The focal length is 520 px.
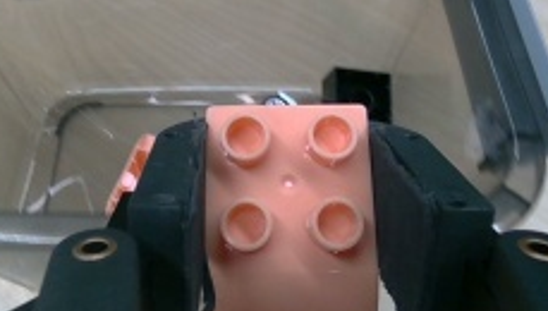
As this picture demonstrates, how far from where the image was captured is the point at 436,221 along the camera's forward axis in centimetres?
7.7

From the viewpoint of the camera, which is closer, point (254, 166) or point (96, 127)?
point (254, 166)

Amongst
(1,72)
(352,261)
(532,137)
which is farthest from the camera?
(1,72)

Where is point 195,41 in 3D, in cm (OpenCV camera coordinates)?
(-4.6, -6.6, 29.9)

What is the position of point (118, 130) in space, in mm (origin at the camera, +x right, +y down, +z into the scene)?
(-94, -15, 307)

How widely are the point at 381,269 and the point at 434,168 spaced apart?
0.075 ft

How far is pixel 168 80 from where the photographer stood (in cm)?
32.6

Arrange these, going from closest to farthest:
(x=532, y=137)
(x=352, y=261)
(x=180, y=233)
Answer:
(x=180, y=233) < (x=352, y=261) < (x=532, y=137)

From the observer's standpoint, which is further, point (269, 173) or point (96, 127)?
point (96, 127)

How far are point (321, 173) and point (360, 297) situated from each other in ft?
0.09

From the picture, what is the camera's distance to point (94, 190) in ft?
0.94

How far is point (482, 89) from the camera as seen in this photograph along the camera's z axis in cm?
18.2

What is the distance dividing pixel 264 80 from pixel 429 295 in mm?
259

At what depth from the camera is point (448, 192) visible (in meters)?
0.08

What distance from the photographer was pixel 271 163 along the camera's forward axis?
0.372 feet

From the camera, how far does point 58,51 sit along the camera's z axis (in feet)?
0.97

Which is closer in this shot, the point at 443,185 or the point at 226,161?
the point at 443,185

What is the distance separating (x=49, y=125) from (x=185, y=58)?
0.09 m

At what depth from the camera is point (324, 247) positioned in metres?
0.10

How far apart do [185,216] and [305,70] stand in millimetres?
254

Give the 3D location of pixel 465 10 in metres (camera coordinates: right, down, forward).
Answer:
(0.071, -0.054, 0.196)

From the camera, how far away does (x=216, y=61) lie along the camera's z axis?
31.3 cm

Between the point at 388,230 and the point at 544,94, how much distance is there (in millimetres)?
104
